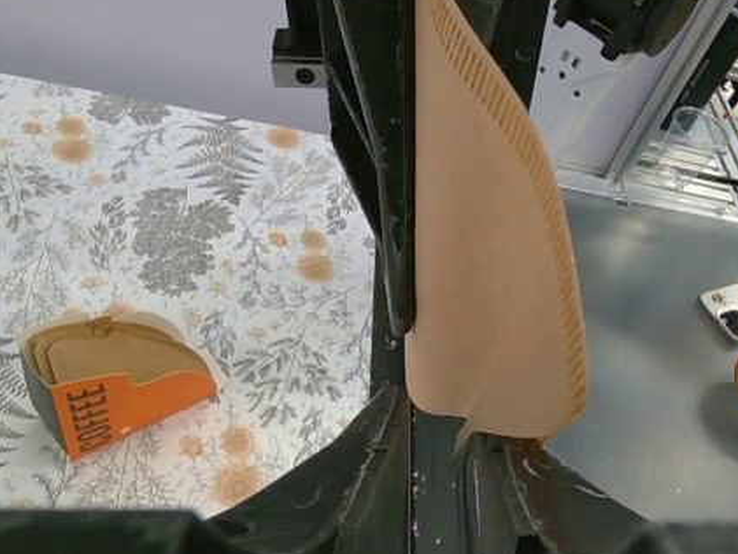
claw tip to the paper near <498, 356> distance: 24 millimetres
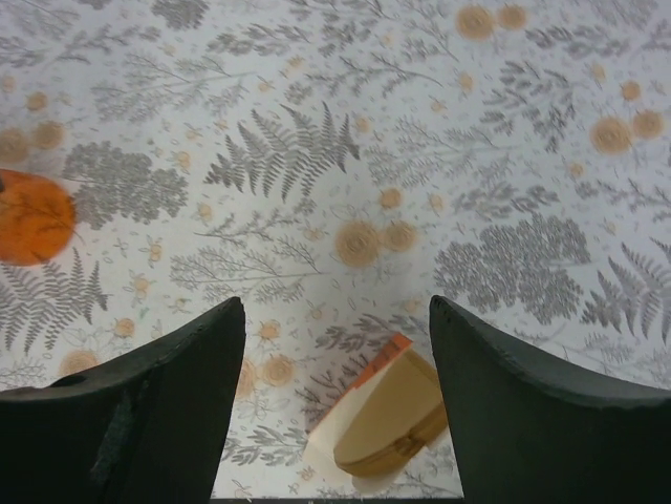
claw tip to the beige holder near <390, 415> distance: 200 millimetres
